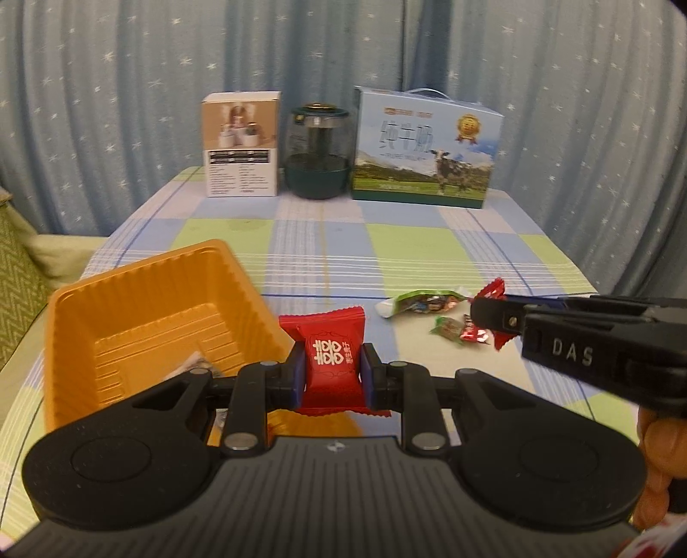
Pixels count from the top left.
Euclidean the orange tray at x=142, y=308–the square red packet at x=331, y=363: 26.8 cm
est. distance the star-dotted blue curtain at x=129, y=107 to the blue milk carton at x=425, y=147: 74.2 cm
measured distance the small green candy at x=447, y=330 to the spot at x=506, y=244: 27.8 cm
